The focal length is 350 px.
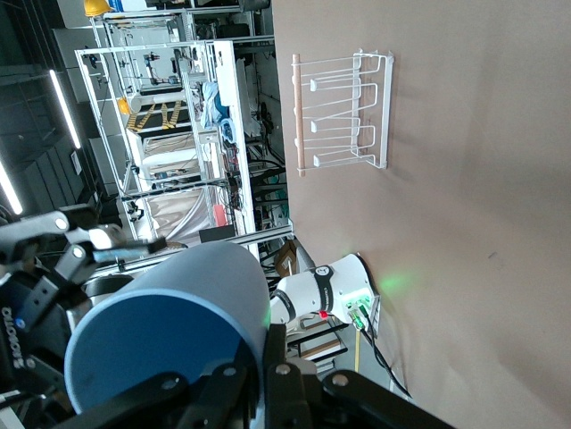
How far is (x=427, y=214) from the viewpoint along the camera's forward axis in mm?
661

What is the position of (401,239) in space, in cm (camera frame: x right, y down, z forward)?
(25.3, 5.1, 76.5)

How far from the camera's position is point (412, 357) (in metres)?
0.821

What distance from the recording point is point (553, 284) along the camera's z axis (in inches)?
17.40

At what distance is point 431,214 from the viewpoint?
0.652 m

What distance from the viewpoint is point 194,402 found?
0.096 m

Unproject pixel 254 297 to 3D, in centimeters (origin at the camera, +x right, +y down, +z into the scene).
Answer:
(-1.5, 3.7, 15.7)

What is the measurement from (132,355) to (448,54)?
0.583m

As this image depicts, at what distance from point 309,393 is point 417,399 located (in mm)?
888

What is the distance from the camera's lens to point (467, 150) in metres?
0.535

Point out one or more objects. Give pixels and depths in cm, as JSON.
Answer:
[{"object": "cup", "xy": [170, 331], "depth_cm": 18.8}]

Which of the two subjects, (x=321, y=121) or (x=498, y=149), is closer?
(x=498, y=149)

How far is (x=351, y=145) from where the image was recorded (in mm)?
883

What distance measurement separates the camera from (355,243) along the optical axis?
1.004 metres

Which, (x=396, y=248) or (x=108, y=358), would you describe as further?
(x=396, y=248)

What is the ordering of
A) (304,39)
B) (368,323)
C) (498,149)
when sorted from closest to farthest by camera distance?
(498,149) < (368,323) < (304,39)

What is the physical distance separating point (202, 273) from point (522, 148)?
1.539 feet

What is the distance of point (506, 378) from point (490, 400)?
3.01 inches
